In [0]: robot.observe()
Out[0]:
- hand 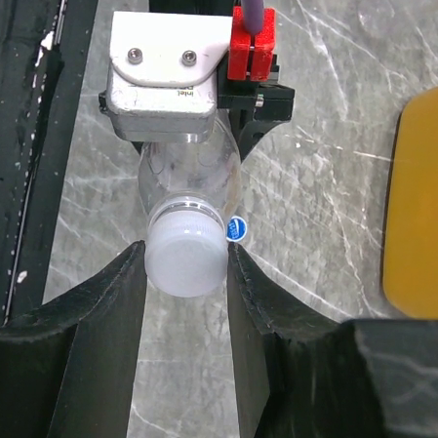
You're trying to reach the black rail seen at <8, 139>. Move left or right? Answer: To bring the tool in line with the black rail seen at <8, 139>, nudge it left.
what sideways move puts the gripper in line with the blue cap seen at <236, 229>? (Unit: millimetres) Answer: For the fingers to line up with the blue cap seen at <236, 229>, the hand should shift 46 mm to the right.
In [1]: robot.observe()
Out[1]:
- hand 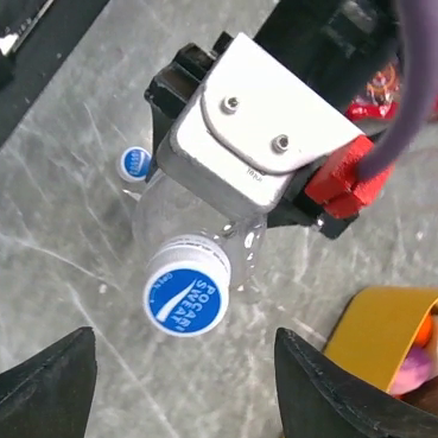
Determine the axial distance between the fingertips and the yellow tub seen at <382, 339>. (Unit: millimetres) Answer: The approach depth from the fingertips to the yellow tub seen at <382, 339> is about 172 mm.
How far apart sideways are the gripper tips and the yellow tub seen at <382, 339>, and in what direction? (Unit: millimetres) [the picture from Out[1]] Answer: The side-to-side move that centers the gripper on the yellow tub seen at <382, 339> is 183 mm to the right.
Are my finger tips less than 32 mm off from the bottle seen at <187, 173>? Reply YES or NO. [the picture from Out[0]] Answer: NO
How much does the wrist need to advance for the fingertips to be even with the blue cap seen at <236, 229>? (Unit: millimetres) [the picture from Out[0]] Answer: Ignoring sideways offset, the blue cap seen at <236, 229> is ahead of the fingertips along the gripper's axis by 177 mm.
